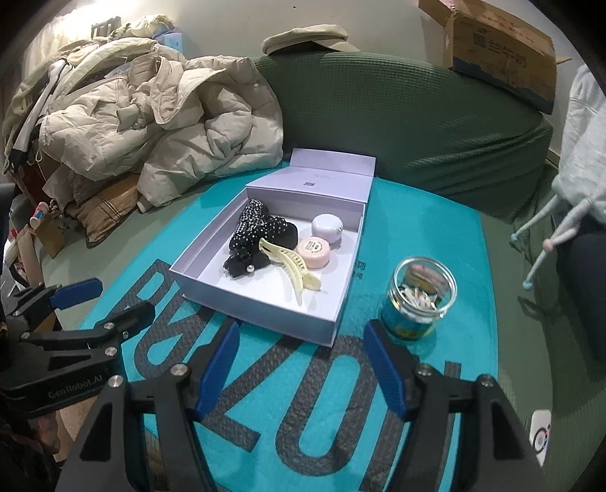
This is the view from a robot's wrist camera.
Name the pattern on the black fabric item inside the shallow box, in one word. Dotted
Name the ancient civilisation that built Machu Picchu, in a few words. The Inca
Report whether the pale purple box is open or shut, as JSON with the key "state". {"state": "open"}
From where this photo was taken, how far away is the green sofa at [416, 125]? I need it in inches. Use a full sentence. The z-distance from the camera to the green sofa at [416, 125] is 16.8 in.
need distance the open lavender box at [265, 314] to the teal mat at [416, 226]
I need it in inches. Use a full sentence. A string stretched from the open lavender box at [265, 314] to the teal mat at [416, 226] would measure 12.7 in.
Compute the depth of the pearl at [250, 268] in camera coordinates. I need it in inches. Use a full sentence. In camera coordinates, the pearl at [250, 268] has a depth of 13.0 in.
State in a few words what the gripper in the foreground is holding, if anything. Nothing
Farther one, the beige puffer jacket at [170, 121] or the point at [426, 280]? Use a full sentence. Between the beige puffer jacket at [170, 121] and the point at [426, 280], the greater distance from the camera belongs to the beige puffer jacket at [170, 121].
